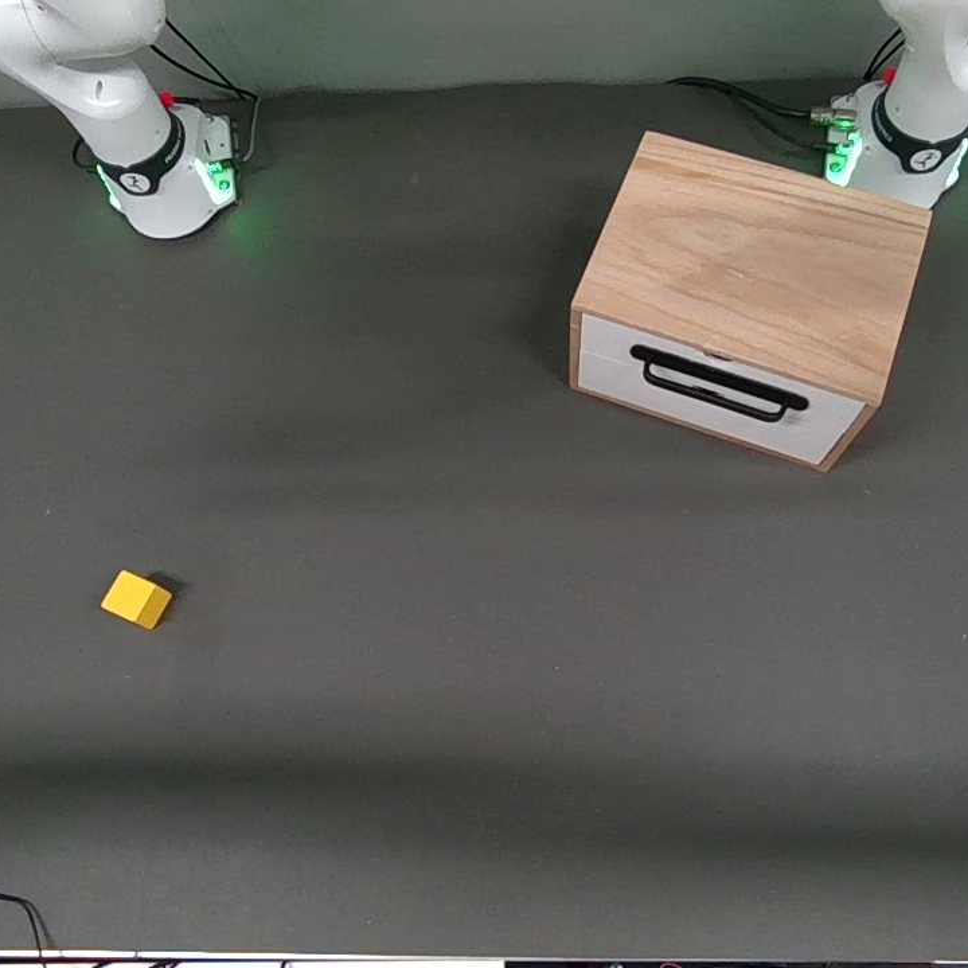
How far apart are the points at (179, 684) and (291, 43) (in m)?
0.92
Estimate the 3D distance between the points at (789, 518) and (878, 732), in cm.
26.6
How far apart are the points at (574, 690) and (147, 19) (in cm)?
88.8
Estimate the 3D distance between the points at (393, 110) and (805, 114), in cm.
60.9
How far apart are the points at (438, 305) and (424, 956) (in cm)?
79.9
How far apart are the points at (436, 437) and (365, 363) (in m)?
0.15
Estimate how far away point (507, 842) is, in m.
0.97
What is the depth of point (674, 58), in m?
1.31
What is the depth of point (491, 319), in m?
1.20
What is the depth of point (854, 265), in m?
0.96
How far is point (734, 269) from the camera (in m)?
0.97
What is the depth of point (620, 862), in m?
0.96
